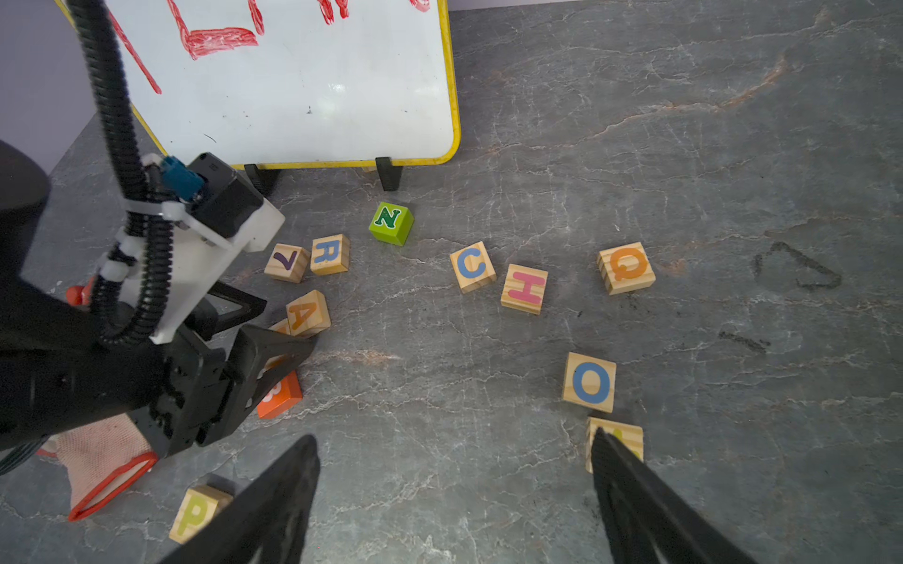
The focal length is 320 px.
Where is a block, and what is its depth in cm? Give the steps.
Position in the image: (625, 267)
Edge pixels: (620, 246), (631, 290)
Apparent size = √((631 - 620)² + (290 - 246)²) = 45 px
Actual size ≈ 3.1 cm
Distance = focal length · actual size / apparent size = 320 · 3.1 / 45 = 22.0 cm
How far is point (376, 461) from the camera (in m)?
0.228
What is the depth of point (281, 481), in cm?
7.9
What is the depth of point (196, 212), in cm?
15.7
